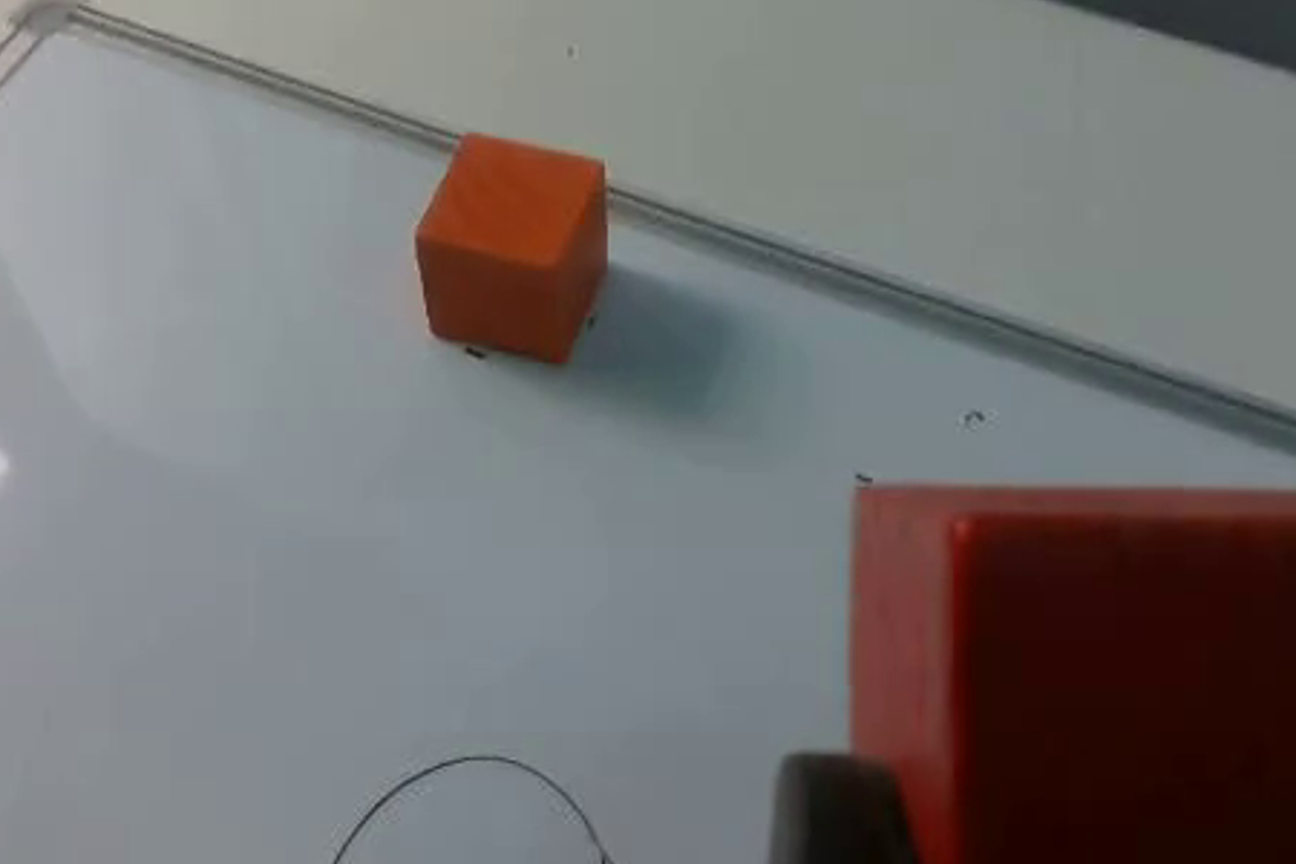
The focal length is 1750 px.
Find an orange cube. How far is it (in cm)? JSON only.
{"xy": [511, 231], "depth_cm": 55.8}
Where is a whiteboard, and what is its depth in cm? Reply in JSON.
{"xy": [108, 542], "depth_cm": 56.2}
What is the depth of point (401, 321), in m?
0.607
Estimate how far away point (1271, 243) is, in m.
0.617
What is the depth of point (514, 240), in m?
0.556
